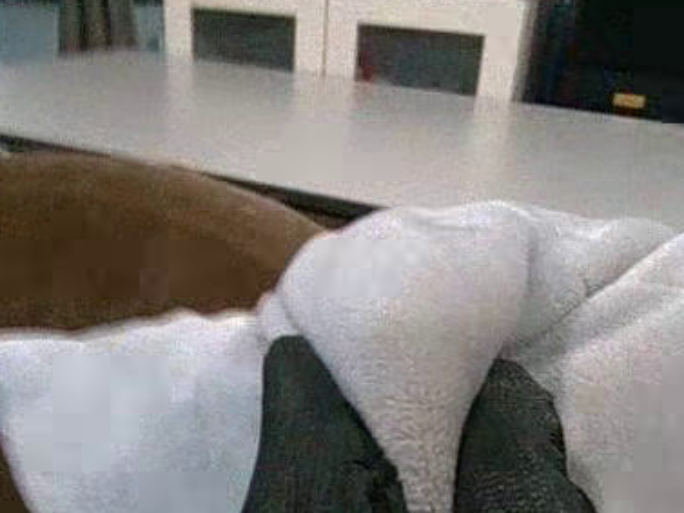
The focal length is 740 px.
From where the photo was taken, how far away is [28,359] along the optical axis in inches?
5.07

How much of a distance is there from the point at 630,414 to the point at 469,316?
2.3 centimetres

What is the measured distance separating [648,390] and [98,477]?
0.266 ft

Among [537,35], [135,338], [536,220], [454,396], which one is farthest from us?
[537,35]

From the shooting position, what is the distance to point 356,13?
130.3 centimetres

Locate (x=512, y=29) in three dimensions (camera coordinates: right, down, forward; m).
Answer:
(0.271, -0.358, 1.208)

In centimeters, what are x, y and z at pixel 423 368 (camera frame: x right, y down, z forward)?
(0.8, 1.1, 6.9)

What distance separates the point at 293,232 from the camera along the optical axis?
62.3 centimetres

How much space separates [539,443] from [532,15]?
124.2 cm

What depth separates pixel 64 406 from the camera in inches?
4.75

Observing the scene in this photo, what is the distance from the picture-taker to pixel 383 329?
7.2 cm

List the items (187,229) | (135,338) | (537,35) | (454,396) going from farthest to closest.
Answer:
(537,35) > (187,229) > (135,338) > (454,396)

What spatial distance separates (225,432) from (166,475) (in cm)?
1.3

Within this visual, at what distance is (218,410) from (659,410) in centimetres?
5.8

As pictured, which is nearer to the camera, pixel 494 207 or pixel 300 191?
pixel 494 207

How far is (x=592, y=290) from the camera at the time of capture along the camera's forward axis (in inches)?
3.68

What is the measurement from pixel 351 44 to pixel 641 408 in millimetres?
1300

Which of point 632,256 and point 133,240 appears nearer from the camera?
point 632,256

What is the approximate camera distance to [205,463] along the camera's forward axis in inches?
4.10

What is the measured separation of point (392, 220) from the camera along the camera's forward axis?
3.51 inches

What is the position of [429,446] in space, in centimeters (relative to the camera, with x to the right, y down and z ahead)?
(0.8, 1.7, 6.4)

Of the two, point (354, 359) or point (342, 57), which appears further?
point (342, 57)

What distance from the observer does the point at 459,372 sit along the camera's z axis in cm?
7.1
